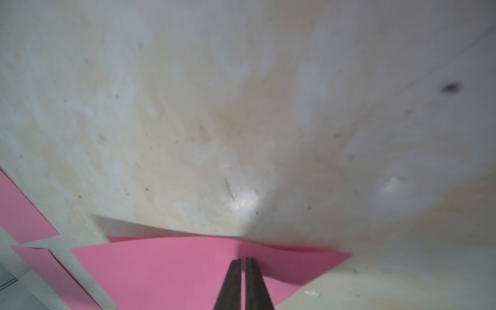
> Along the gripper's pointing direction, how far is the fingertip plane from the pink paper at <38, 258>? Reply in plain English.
Still 4.8 inches.
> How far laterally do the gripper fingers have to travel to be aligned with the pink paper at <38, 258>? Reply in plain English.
Should be 13.2 inches to the left.
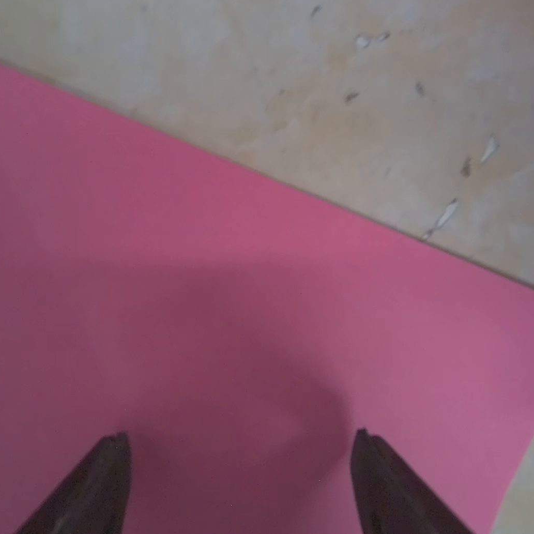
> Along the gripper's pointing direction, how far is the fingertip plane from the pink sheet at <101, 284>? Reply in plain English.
Still 0.5 inches.
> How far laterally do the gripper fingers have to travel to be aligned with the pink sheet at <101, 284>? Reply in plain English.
Should be 1.3 inches to the left.
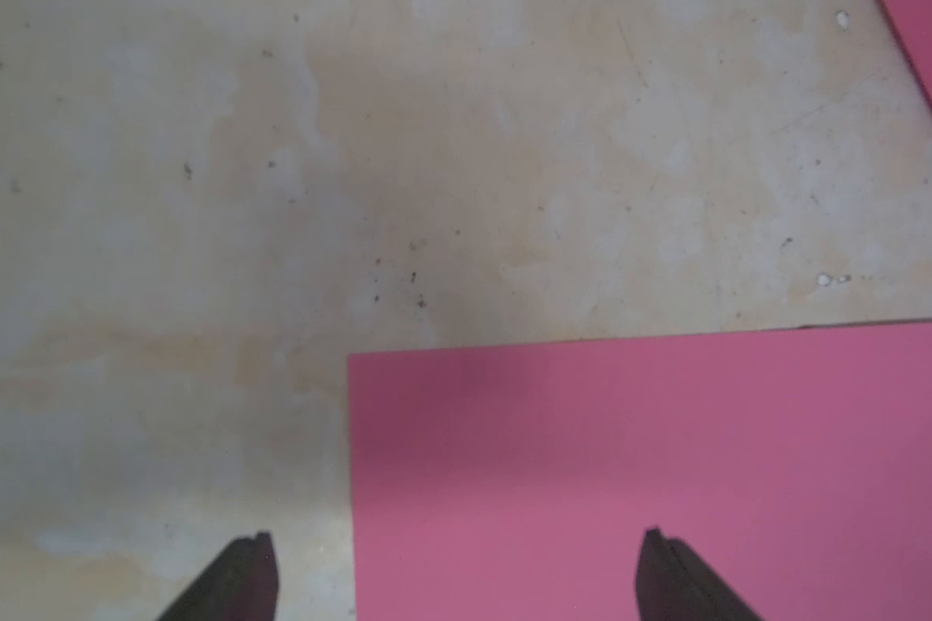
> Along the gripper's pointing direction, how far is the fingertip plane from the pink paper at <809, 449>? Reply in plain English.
Still 1.6 inches.
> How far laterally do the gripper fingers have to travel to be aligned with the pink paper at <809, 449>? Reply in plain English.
Should be 4.0 inches to the right.
